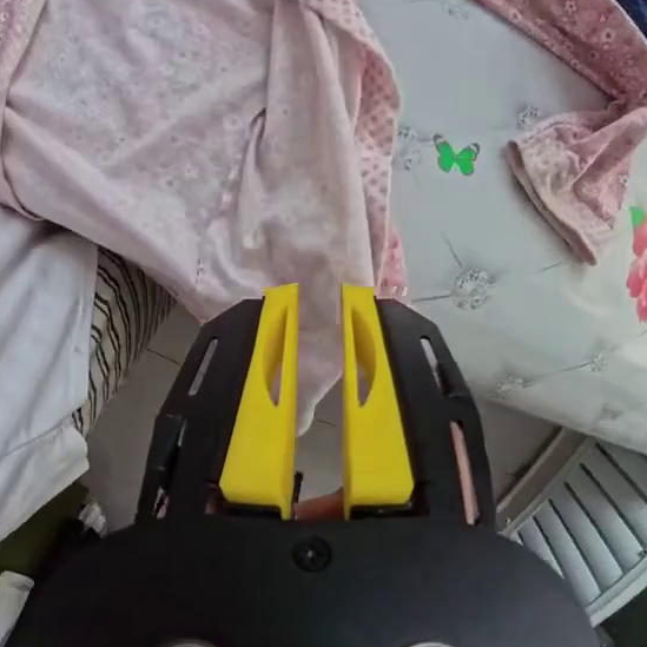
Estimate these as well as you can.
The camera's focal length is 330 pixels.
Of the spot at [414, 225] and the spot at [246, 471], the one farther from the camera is the spot at [414, 225].
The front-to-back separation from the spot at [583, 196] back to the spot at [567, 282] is 3.3 centimeters.
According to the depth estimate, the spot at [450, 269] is 23.9 centimeters from the camera.
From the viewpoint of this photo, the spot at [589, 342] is 26.9 centimeters away.
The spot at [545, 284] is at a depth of 24.6 centimeters.
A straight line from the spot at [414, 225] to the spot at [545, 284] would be 13.1 centimeters long.
